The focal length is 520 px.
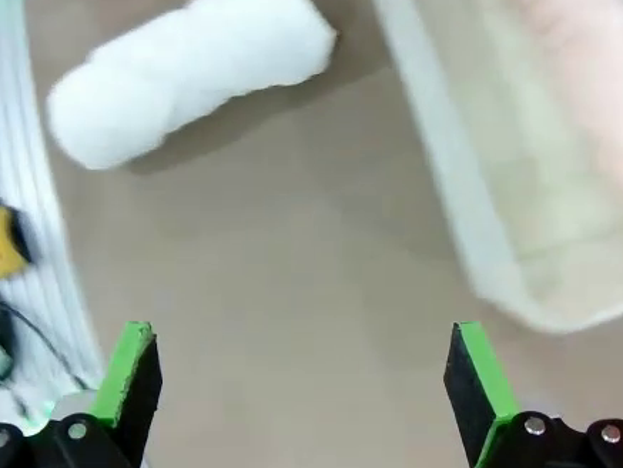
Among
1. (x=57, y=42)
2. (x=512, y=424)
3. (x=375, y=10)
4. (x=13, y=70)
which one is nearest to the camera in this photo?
(x=512, y=424)

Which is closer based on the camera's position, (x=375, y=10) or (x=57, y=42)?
(x=375, y=10)

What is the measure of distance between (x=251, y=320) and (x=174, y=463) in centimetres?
16.2

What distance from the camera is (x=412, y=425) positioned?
0.380 metres

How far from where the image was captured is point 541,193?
34.8cm

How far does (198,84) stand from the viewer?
324 mm

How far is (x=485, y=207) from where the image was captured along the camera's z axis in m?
0.243

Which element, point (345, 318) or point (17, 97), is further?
point (17, 97)

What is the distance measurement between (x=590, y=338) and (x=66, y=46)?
515 mm

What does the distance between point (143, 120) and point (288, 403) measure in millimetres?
243

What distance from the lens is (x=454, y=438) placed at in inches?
14.73

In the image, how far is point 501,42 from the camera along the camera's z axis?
346 mm

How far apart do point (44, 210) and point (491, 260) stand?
55.7 centimetres

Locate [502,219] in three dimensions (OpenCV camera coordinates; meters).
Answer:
(0.137, -0.010, 0.354)

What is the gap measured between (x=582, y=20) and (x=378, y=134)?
0.167m

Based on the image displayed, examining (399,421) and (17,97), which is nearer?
(399,421)

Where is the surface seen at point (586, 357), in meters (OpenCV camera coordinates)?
(0.209, 0.097, 0.349)

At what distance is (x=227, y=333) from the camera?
1.333 ft

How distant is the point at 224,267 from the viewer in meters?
0.403

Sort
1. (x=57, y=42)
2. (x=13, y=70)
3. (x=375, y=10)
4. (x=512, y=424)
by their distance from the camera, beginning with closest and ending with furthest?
(x=512, y=424), (x=375, y=10), (x=57, y=42), (x=13, y=70)

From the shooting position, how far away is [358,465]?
39.1 cm

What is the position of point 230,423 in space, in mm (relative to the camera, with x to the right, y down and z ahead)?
(-68, 159, 412)
